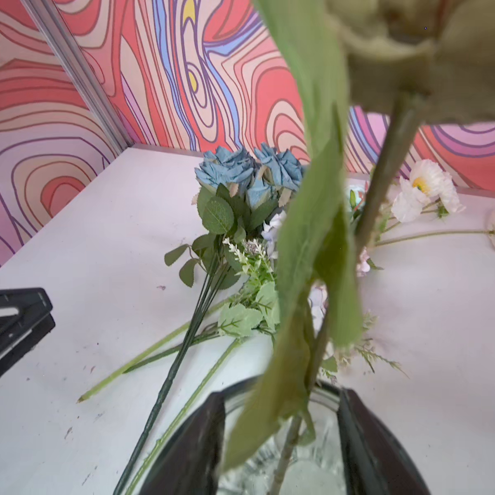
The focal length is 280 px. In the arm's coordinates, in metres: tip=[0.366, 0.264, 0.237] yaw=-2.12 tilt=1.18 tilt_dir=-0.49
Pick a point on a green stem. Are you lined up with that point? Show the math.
Green stem: pixel (235, 344)
Spot straight below the gripper: (285, 416)
Error right in the image: about -0.087 m
Error up in the image: about 0.115 m
Image right, in the arm's axes = (cos(yaw), sin(yaw)) = (cos(-2.12), sin(-2.12)) = (-0.522, -0.853)
Image up, in the arm's axes = (-sin(yaw), cos(yaw)) = (0.853, -0.522)
Move = error right * image right + error up * image up = -0.087 * (-0.522, -0.853) + 0.115 * (0.853, -0.522) = (0.144, 0.014) m
Target = tip + move = (0.366, 0.264) + (0.144, 0.014) = (0.510, 0.278) m
Length of the move = sqrt(0.144^2 + 0.014^2) = 0.145 m
Lined up (within 0.02 m)? 0.145 >= 0.02, so no
